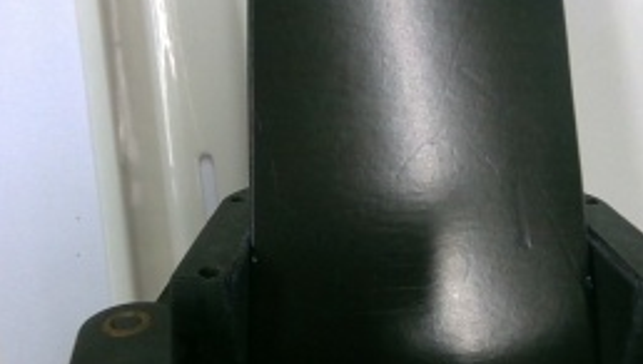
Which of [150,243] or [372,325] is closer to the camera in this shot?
[372,325]

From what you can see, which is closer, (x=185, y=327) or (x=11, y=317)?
(x=185, y=327)

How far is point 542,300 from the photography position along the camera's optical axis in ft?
0.256

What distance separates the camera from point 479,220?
0.261 ft

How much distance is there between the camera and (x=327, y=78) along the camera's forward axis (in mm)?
83

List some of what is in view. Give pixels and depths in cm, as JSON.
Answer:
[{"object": "black case", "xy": [414, 140], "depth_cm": 8.1}]

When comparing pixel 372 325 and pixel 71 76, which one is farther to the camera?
pixel 71 76

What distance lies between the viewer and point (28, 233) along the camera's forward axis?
0.155 metres

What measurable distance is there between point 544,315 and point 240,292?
4.5 centimetres

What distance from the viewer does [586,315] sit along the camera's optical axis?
7.8cm

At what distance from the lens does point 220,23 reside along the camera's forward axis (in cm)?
15.3

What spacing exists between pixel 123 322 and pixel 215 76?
0.310ft

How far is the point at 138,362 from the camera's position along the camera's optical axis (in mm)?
63

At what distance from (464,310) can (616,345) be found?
0.022 m

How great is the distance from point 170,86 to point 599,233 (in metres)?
0.116

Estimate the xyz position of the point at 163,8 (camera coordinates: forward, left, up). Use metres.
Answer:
(0.154, 0.043, 0.048)

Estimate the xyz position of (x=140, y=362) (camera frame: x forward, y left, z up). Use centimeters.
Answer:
(6.3, 2.0, -2.1)

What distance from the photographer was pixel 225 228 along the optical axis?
88mm
